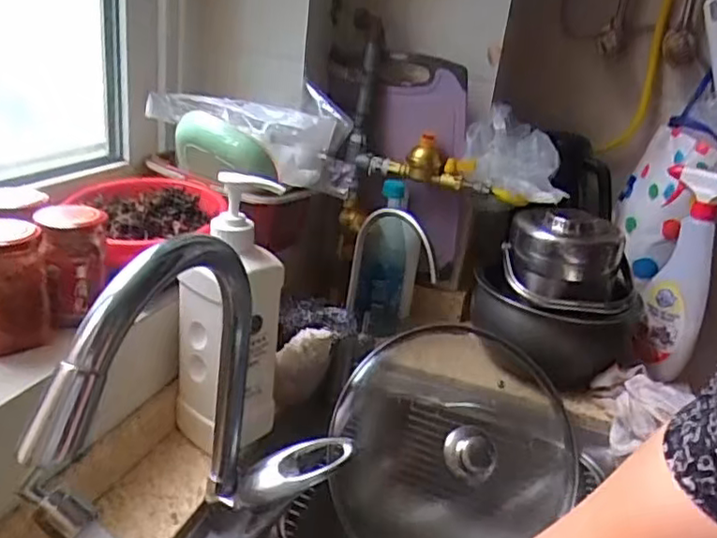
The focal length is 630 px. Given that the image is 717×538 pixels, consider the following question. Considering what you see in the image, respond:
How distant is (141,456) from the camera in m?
0.649

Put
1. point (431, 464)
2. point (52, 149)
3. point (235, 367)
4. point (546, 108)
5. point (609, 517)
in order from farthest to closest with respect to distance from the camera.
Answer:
1. point (546, 108)
2. point (52, 149)
3. point (431, 464)
4. point (235, 367)
5. point (609, 517)

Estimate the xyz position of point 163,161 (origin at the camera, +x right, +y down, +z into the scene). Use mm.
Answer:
(-256, -141, 842)

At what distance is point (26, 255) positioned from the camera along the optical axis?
528 millimetres

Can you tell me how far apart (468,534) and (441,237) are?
424mm

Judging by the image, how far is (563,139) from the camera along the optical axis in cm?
102.6

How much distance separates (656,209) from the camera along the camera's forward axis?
100.1 centimetres

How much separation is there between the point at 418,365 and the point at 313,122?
36.7cm

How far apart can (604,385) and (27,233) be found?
69.0 centimetres

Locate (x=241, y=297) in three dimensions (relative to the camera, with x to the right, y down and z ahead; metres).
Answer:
(-0.090, 0.022, 0.491)

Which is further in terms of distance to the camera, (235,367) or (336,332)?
(336,332)

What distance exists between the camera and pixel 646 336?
0.930m

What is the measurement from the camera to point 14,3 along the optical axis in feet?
3.098

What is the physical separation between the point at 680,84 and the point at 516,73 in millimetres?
261

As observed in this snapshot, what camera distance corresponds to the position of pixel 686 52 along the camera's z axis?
96.4cm

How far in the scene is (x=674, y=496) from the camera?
230 mm

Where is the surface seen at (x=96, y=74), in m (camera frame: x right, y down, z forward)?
(-0.341, -0.253, 0.838)

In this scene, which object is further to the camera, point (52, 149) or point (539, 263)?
point (52, 149)

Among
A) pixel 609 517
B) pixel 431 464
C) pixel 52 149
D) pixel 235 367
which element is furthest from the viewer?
pixel 52 149

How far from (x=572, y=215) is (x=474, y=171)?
6.00 inches

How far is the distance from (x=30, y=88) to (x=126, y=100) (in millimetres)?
232

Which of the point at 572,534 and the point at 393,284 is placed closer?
the point at 572,534

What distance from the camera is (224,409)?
563mm
